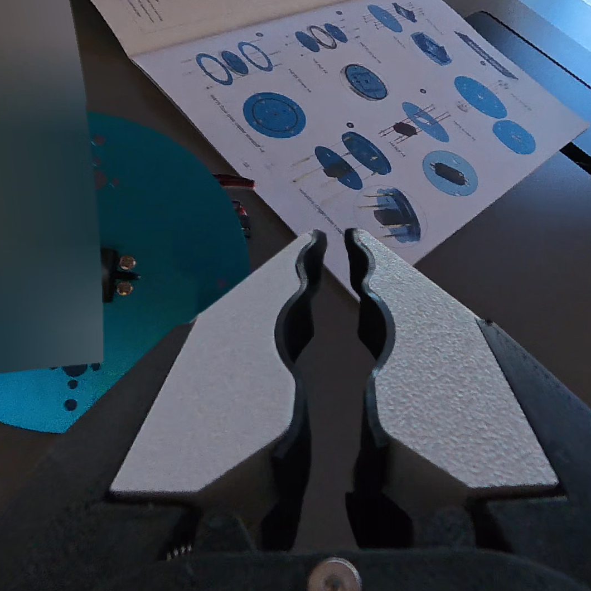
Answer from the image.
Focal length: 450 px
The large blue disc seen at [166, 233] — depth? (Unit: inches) 7.1 inches
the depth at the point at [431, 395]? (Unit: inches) 3.1 inches
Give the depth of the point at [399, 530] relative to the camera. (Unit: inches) 7.1 inches
